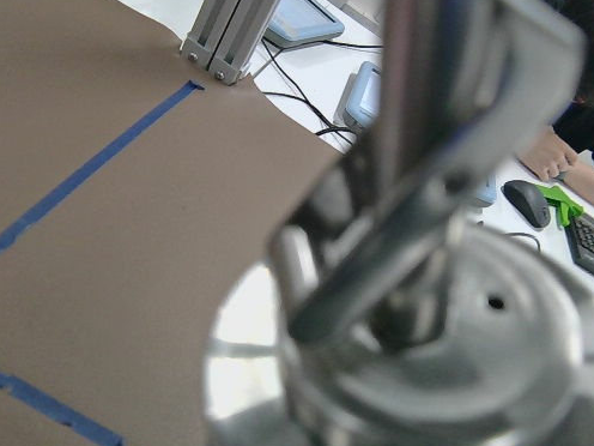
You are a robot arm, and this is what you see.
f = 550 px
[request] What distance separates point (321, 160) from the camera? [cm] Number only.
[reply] 59.3
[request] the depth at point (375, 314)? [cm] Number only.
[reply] 14.7
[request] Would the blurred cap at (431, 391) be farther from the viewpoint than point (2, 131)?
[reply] no
